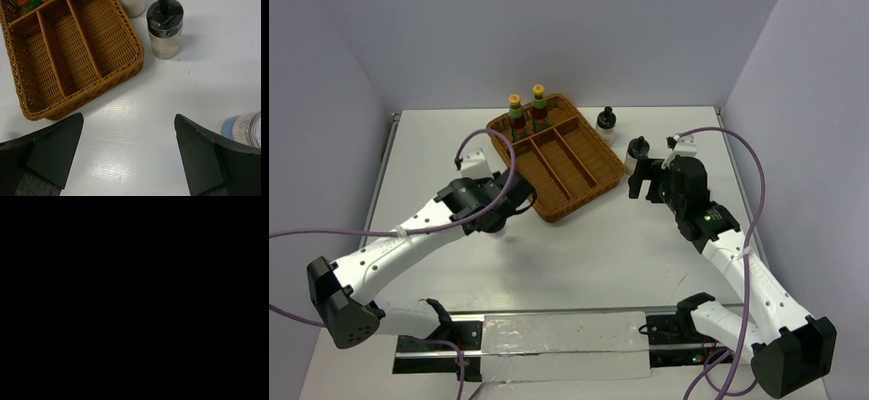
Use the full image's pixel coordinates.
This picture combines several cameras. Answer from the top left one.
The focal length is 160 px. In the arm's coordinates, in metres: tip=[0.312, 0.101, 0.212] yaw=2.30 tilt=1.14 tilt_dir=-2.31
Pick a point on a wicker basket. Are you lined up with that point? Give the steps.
Wicker basket: pixel (69, 57)
Where the gripper would land if lowered straight down: (154, 128)
Offset right in the picture ≈ -0.208 m
Offset up in the picture ≈ 0.180 m
Picture right, in the arm's axes = (cos(yaw), sin(yaw)) = (cos(2.30), sin(2.30)) = (-0.666, 0.746)
Picture up, in the arm's axes = (-sin(yaw), cos(yaw)) = (-0.746, -0.666)
Move = offset right × picture right + offset up × picture up = -0.208 × (-0.666, 0.746) + 0.180 × (-0.746, -0.666) = (0.004, -0.275) m
New position = tip + move = (0.312, 0.101) + (0.004, -0.275) = (0.316, -0.174) m
Distance to move = √(0.004² + (-0.275)²) = 0.275 m
Lined up (within 0.02 m)? 0.275 ≥ 0.02, so no
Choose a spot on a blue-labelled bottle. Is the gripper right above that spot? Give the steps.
Blue-labelled bottle: pixel (240, 128)
Where the gripper would land if lowered straight down: (154, 128)
Offset right in the picture ≈ 0.122 m
Offset up in the picture ≈ -0.009 m
Picture right, in the arm's axes = (cos(yaw), sin(yaw)) = (cos(2.30), sin(2.30)) = (-0.666, 0.746)
Picture up, in the arm's axes = (-sin(yaw), cos(yaw)) = (-0.746, -0.666)
Move = offset right × picture right + offset up × picture up = 0.122 × (-0.666, 0.746) + (-0.009) × (-0.746, -0.666) = (-0.075, 0.097) m
New position = tip + move = (0.312, 0.101) + (-0.075, 0.097) = (0.237, 0.198) m
Distance to move = √((-0.075)² + 0.097²) = 0.123 m
Lined up (within 0.02 m)? 0.123 ≥ 0.02, so no
